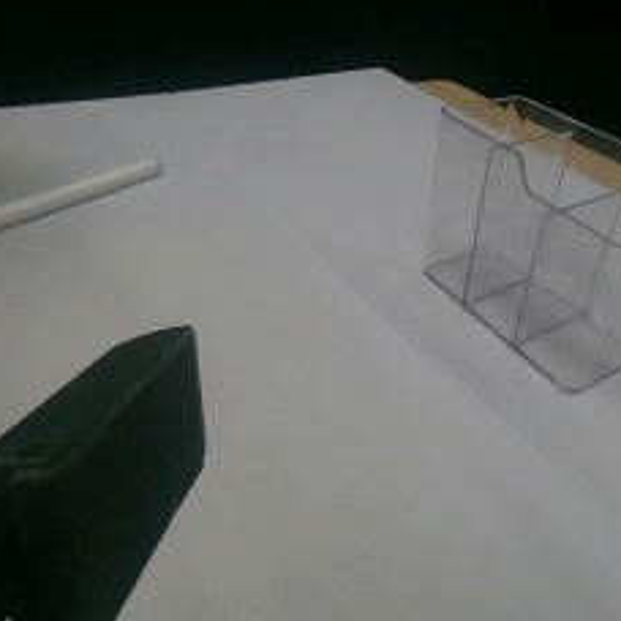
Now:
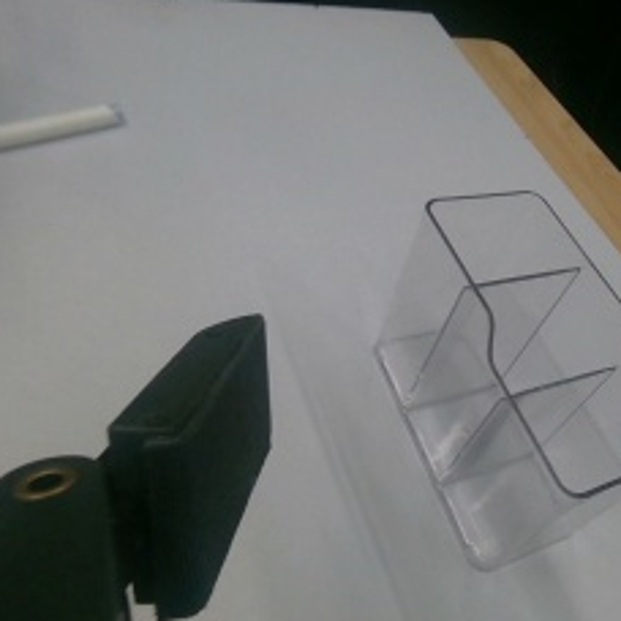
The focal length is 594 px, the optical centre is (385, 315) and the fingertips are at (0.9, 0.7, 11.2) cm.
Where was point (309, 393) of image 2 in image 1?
[381, 310]
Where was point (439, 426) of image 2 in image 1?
[499, 309]
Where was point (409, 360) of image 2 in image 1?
[455, 274]
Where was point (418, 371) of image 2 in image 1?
[465, 280]
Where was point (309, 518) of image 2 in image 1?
[415, 386]
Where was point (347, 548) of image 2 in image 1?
[454, 400]
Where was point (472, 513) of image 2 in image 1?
[550, 358]
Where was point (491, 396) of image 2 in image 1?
[539, 224]
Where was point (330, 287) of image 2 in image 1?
[371, 243]
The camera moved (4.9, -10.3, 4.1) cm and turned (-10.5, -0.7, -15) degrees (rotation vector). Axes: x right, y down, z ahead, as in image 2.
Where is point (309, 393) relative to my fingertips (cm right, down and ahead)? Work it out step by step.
Same point in image 1: (381, 310)
Lens distortion: small
Without the rotation = (381, 310) rotated by (10.5, 0.7, 15) degrees = (404, 201)
Parallax in y = 201 − 393 = -192 px
Pixels from centre = 201 − 315 = -114 px
Depth = (focal length × move down − pixels from centre × move ahead) / parallax = (594 × (-10.3) − (-114) × 4.1) / (-192) = (-6118.2 − (-467.4)) / (-192) = -5650.8 / (-192) = 29.4 cm
Right of the camera = (x − centre x) × depth / focal length = (309 − 385) × 29.4 / 594 = -3.8 cm
Down from the camera = (y − centre y) × depth / focal length = (393 − 315) × 29.4 / 594 = 3.9 cm
From the fingertips = (right, down, depth) − fingertips = (-3.8, 3.9, 29.4) − (0.9, 0.7, 11.2) = (-4.7, 3.2, 18.2) cm
Is that point where the fingertips would close? no
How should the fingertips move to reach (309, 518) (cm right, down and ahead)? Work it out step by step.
Same point in image 1: (415, 386)
Lens distortion: small
Without the rotation = (415, 386) rotated by (10.5, 0.7, 15) degrees = (417, 284)
Parallax in y = 284 − 518 = -234 px
Pixels from centre = 284 − 315 = -31 px
Depth = (focal length × move down − pixels from centre × move ahead) / parallax = (594 × (-10.3) − (-31) × 4.1) / (-234) = (-6118.2 − (-127.1)) / (-234) = -5991.1 / (-234) = 25.6 cm
Right of the camera = (x − centre x) × depth / focal length = (309 − 385) × 25.6 / 594 = -3.3 cm
Down from the camera = (y − centre y) × depth / focal length = (518 − 315) × 25.6 / 594 = 8.7 cm
From the fingertips = (right, down, depth) − fingertips = (-3.3, 8.7, 25.6) − (0.9, 0.7, 11.2) = (-4.2, 8.0, 14.4) cm
Is that point where the fingertips would close? no
